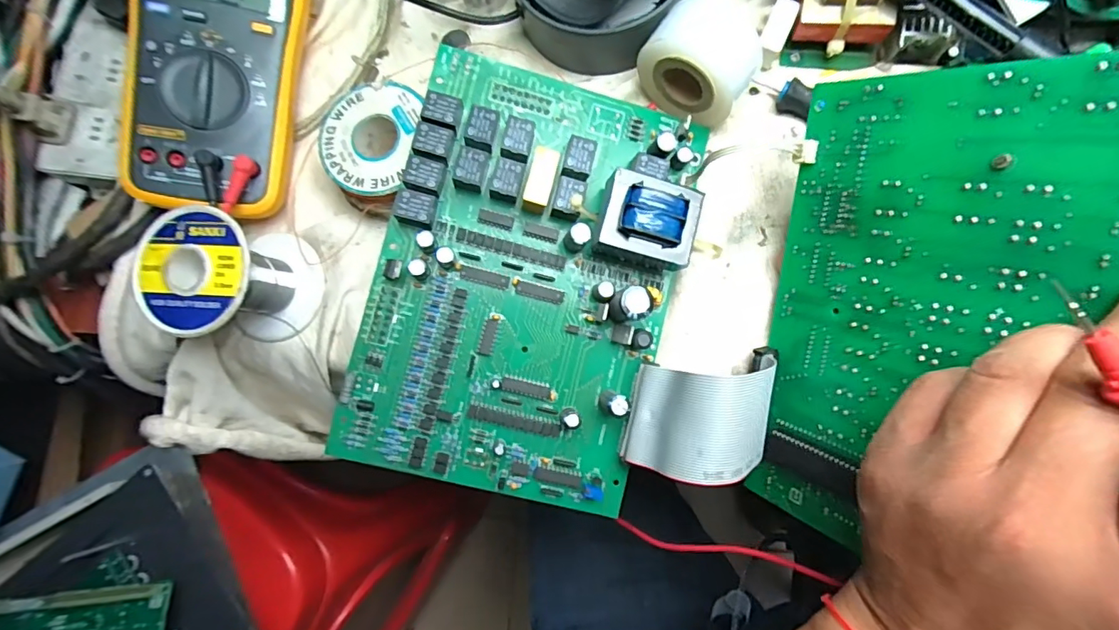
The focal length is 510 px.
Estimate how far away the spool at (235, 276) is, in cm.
28.4
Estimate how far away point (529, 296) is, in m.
0.25
